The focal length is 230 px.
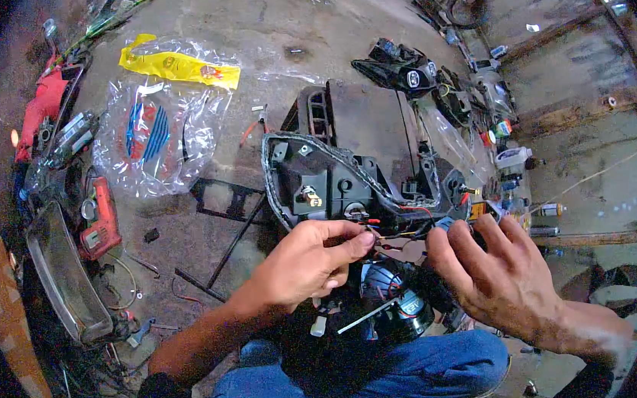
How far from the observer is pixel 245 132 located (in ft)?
2.000

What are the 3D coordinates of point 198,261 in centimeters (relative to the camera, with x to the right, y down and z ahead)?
(-30.3, 15.8, 51.9)

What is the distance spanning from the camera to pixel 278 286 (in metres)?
0.186

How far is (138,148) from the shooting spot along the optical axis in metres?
0.460

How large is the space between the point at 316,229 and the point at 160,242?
1.575 ft

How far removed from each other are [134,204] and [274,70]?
583mm

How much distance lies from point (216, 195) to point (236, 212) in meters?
0.067

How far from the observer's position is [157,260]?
477 mm

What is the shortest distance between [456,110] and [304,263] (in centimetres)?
98.5

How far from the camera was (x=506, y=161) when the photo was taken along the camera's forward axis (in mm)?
920

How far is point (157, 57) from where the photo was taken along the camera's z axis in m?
0.470

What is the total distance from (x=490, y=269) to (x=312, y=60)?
32.25 inches

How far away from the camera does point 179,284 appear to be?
49.0 cm

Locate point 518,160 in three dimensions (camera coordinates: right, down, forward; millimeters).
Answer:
(1034, -193, 866)

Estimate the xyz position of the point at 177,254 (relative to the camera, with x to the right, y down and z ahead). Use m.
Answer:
(-0.356, 0.143, 0.504)

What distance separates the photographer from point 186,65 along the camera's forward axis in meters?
0.516

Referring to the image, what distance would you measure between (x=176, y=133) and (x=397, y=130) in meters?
0.525

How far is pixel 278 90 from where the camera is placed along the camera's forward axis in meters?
0.661
